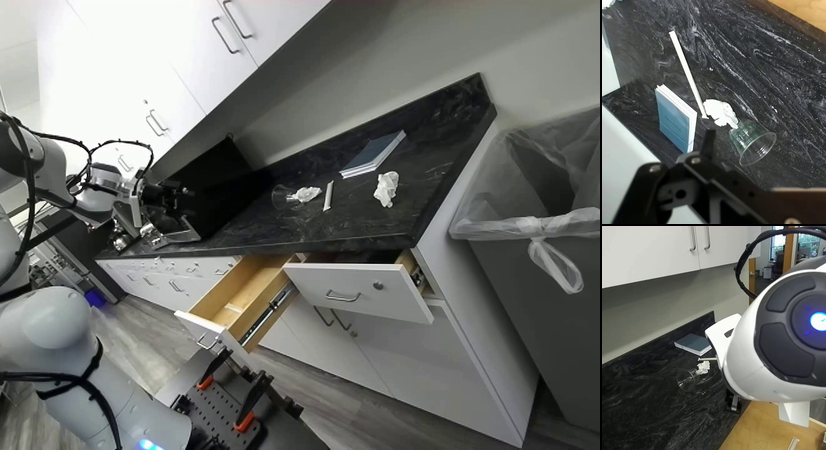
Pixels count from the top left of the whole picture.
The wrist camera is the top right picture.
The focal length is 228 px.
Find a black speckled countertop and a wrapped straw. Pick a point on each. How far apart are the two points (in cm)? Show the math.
Black speckled countertop: pixel (797, 77), depth ≈ 38.8 cm
Wrapped straw: pixel (687, 73), depth ≈ 58.5 cm
Offset in the image plane ≈ 23.2 cm
Depth offset = 58.5 - 38.8 = 19.7 cm
Straight-line distance = √(offset in the image plane² + depth offset²) = √(23.2² + 19.7²) = 30.4 cm
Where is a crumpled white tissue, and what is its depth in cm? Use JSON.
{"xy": [720, 112], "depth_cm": 53.8}
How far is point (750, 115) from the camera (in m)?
0.522
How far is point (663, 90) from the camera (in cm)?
69.0
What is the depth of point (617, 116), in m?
0.886
